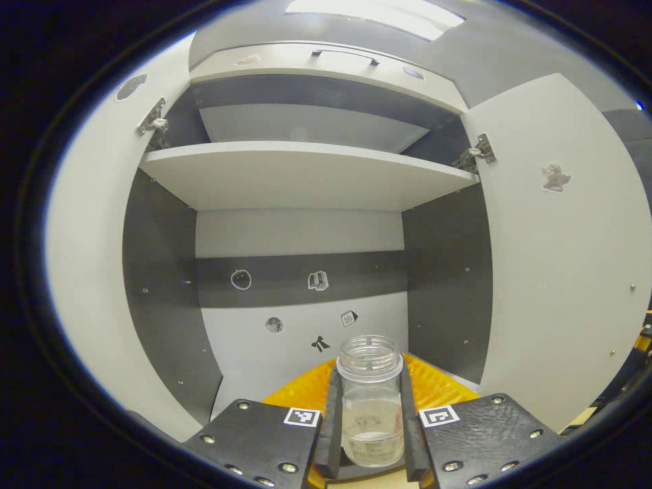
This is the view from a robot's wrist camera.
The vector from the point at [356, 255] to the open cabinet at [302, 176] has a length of two hundred seventy-seven millimetres.
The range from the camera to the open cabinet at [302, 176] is three hundred ten millimetres.
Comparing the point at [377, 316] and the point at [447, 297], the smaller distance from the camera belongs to the point at [447, 297].
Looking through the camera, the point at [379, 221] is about five hundred forty-six millimetres away.
